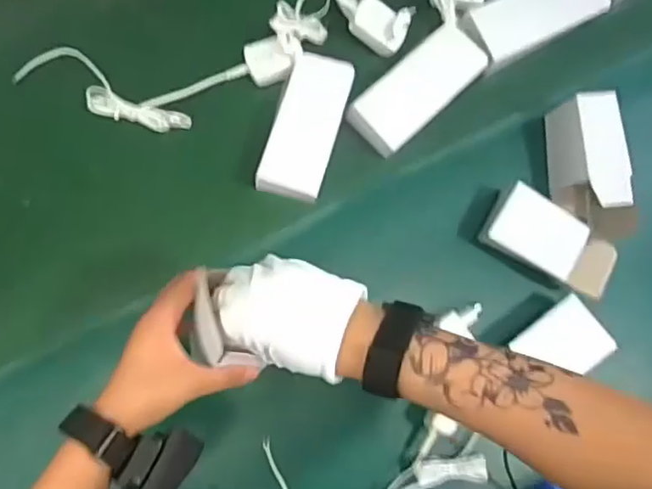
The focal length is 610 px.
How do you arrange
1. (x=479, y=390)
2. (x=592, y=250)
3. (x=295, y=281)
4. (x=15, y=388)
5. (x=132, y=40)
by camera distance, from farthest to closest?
(x=132, y=40) > (x=592, y=250) > (x=15, y=388) > (x=295, y=281) > (x=479, y=390)

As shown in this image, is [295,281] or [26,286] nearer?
[295,281]

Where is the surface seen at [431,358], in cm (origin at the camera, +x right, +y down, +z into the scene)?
(6.4, 6.9, 37.1)

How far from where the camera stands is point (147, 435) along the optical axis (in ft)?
1.360

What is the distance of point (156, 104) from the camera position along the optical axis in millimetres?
651

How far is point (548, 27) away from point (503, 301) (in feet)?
1.000

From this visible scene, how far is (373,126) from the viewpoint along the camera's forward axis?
63.6 centimetres

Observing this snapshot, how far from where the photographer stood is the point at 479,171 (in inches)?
27.03

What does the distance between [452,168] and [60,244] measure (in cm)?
43.6

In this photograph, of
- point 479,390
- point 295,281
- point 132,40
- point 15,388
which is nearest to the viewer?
point 479,390

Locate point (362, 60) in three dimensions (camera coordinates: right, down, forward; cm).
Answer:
(4.2, -21.0, 69.8)

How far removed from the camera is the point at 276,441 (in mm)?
608

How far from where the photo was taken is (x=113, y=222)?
0.642m

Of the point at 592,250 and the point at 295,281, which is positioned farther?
the point at 592,250

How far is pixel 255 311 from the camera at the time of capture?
0.394 metres

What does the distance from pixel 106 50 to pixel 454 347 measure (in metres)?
0.589

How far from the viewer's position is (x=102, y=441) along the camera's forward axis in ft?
1.303

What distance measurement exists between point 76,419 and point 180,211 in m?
0.279

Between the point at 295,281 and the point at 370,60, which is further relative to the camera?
the point at 370,60

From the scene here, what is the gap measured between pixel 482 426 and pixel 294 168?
0.341m

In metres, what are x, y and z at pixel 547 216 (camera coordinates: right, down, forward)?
(0.224, -0.029, 0.629)

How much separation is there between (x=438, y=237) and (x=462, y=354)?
0.295 meters

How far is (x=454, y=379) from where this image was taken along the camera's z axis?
0.363 metres
